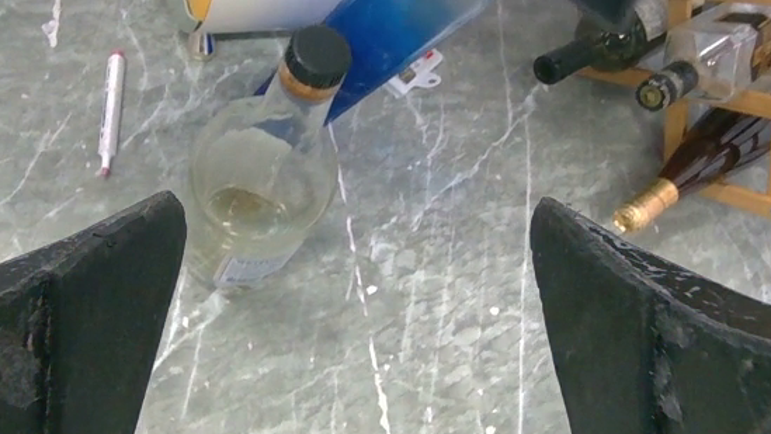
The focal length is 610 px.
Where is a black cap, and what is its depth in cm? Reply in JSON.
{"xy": [318, 58], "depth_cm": 25.9}
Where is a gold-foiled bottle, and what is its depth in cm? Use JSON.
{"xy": [726, 142], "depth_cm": 59.8}
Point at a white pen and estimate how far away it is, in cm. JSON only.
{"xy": [115, 72], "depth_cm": 49.0}
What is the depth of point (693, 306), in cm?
8.1
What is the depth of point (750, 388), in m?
0.06
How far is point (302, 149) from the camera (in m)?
0.32
